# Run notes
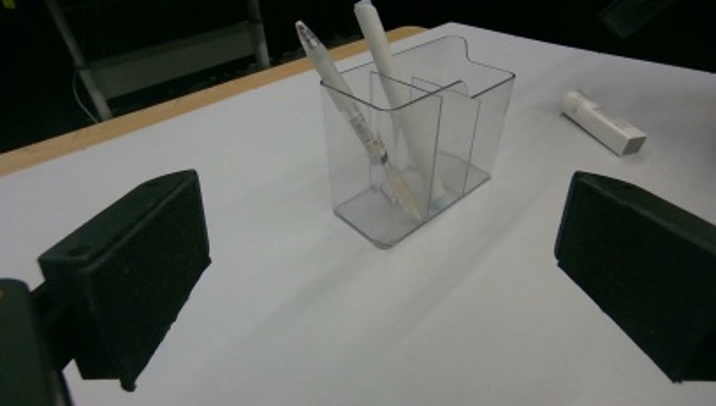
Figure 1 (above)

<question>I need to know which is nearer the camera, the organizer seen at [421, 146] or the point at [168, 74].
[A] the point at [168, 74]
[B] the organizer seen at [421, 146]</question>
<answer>[B]</answer>
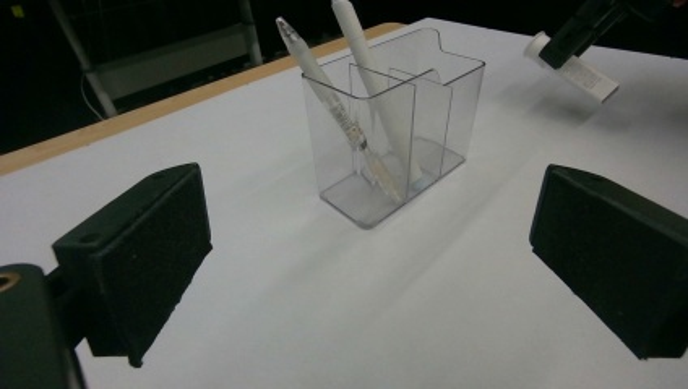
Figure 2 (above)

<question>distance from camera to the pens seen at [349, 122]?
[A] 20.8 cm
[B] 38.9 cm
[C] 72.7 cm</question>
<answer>[A]</answer>
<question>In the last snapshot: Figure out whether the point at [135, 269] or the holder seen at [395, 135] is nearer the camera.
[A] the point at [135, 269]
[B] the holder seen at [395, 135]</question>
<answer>[A]</answer>
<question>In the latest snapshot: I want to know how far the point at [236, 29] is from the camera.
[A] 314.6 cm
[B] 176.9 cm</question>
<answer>[B]</answer>
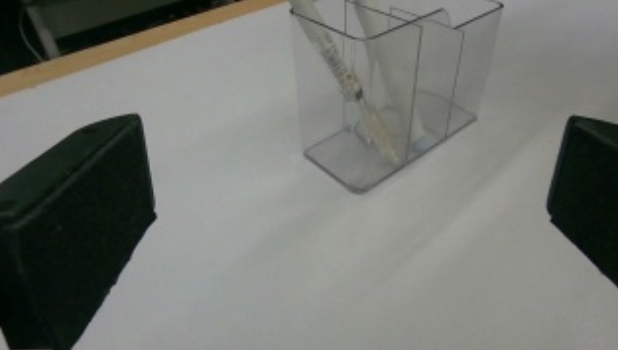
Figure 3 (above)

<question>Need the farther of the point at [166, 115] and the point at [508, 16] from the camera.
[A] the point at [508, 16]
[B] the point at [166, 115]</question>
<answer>[A]</answer>
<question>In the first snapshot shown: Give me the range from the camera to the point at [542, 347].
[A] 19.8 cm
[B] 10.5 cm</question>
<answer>[A]</answer>
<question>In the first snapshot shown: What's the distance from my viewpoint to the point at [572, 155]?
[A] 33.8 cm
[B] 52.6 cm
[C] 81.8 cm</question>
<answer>[A]</answer>
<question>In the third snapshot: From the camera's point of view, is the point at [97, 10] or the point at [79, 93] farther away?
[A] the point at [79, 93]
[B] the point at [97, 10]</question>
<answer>[B]</answer>
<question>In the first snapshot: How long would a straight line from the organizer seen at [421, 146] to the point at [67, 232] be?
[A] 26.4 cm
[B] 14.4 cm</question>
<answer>[A]</answer>
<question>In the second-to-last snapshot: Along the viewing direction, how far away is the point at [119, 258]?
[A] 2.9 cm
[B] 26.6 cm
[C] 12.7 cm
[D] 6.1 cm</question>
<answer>[D]</answer>
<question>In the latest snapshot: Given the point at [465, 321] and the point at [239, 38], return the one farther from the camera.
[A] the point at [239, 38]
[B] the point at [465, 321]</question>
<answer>[A]</answer>
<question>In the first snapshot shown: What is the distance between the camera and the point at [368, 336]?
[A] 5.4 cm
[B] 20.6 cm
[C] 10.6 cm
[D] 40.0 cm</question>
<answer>[B]</answer>
